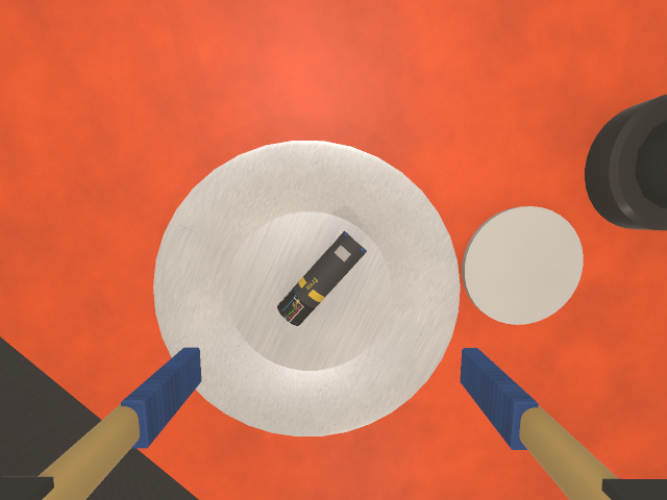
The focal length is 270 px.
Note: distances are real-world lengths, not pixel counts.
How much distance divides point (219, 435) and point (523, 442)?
8.75 inches

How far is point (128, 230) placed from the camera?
193 millimetres

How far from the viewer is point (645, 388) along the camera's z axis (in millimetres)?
220

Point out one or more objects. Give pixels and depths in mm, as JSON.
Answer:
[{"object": "battery", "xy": [321, 279], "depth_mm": 176}, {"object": "coaster", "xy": [522, 265], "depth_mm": 200}, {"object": "plate", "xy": [267, 252], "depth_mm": 193}]

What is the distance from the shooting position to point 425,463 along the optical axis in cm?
22.4

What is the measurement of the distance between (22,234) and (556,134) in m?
0.385

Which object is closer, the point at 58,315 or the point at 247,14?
the point at 247,14

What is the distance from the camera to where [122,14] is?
0.573 feet

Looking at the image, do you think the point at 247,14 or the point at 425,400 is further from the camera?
the point at 425,400

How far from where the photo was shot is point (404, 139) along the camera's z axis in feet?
0.622

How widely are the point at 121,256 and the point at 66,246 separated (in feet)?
0.127

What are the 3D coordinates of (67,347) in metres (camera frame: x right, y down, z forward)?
(-0.200, 0.073, 0.203)

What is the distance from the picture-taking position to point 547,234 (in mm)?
197

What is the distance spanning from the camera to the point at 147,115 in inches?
7.21

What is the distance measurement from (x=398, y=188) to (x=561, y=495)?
29.9 centimetres

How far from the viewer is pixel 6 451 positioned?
92.1cm

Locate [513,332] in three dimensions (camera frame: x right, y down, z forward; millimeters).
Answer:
(140, 65, 211)

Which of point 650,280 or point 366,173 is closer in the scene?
point 366,173
